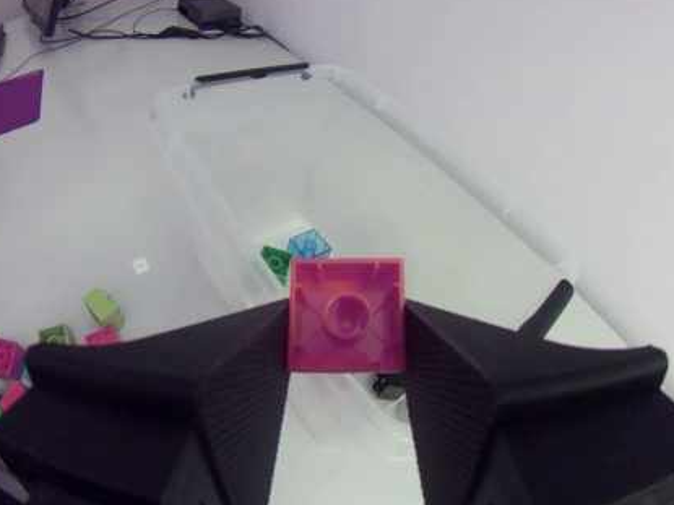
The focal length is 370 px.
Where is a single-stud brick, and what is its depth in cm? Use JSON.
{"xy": [346, 291], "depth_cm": 9.8}
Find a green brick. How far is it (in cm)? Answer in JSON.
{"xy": [104, 309], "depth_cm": 25.2}
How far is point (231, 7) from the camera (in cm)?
84.1
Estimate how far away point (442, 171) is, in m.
0.28
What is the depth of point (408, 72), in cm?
59.9
